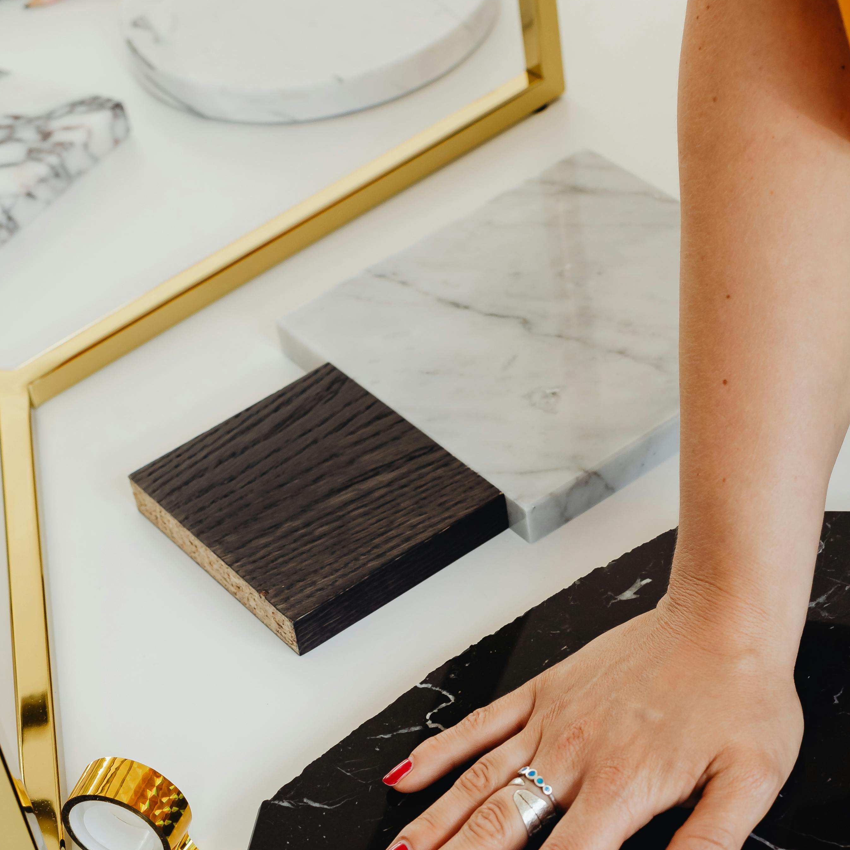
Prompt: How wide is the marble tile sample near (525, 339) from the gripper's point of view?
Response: approx. 15.9cm

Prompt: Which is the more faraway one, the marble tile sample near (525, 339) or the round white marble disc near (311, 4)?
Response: the round white marble disc

